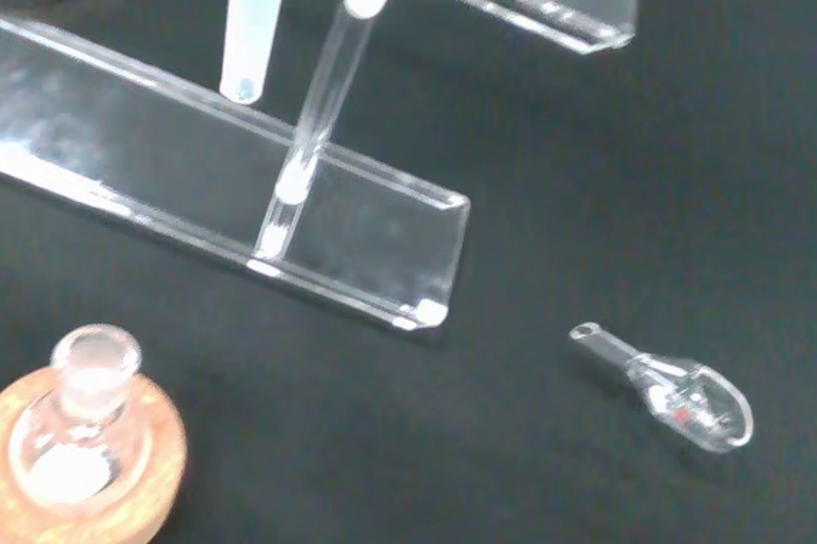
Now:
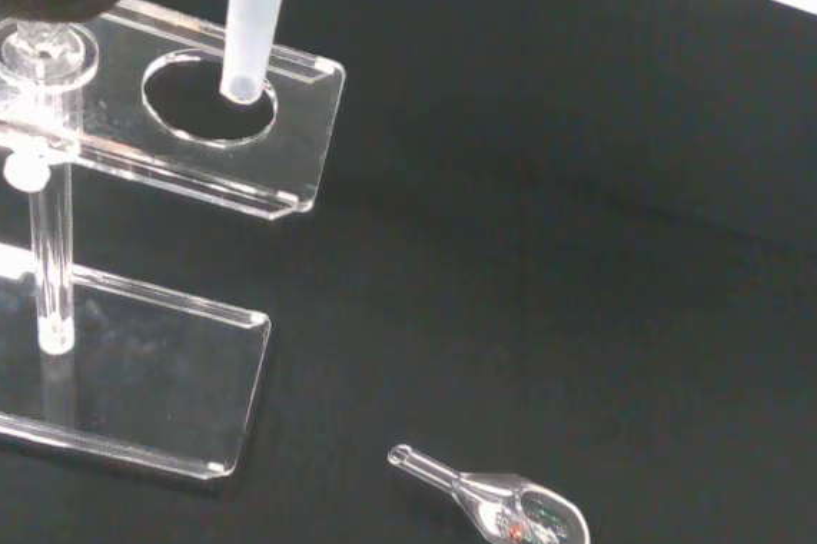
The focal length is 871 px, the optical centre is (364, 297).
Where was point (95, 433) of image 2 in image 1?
[324, 275]
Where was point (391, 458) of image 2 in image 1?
[573, 334]
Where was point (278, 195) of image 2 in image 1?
[598, 29]
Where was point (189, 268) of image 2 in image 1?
[393, 150]
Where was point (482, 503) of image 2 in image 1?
[654, 384]
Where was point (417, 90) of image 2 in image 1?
hidden
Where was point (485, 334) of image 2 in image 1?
[651, 245]
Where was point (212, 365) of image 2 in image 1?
[417, 234]
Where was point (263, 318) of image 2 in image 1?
[463, 200]
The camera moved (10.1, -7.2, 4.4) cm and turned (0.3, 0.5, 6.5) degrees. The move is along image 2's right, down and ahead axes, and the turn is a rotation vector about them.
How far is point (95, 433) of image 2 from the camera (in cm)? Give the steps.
Same point in image 1: (324, 275)
Lens distortion: small
Corrected for the turn = (324, 275) rotated by (-0.3, -0.5, -6.5) degrees = (314, 285)
Disparity in x = 314 - 95 = 219 px
Pixels from centre = 314 - 364 = -50 px
Depth = (focal length × move right - pixels from centre × move ahead) / disparity = (871 × 10.1 - (-50) × 4.4) / 219 = (8797.1 - (-220)) / 219 = 9017.1 / 219 = 41.2 cm
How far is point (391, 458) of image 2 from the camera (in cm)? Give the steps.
Same point in image 1: (573, 334)
Lens distortion: small
Corrected for the turn = (573, 334) rotated by (-0.3, -0.5, -6.5) degrees = (568, 315)
Disparity in x = 568 - 391 = 177 px
Pixels from centre = 568 - 364 = 204 px
Depth = (focal length × move right - pixels from centre × move ahead) / disparity = (871 × 10.1 - 204 × 4.4) / 177 = (8797.1 - 897.6) / 177 = 7899.5 / 177 = 44.6 cm
